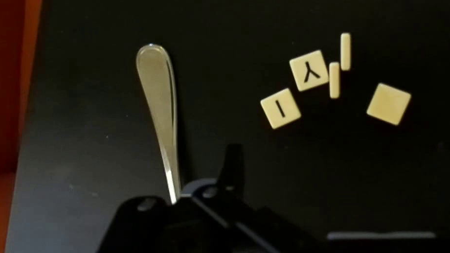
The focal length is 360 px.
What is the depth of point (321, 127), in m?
0.211
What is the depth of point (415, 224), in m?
0.210
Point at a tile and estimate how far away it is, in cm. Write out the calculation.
Pixel: (308, 65)
Endpoints: (293, 76), (325, 65)
Span in pixels = √((325 − 293)² + (76 − 65)²) = 34 px
True span ≈ 1.9 cm
Depth = focal length × true span / span in pixels = 360 × 1.9 / 34 = 20.1 cm
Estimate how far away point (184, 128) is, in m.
0.227
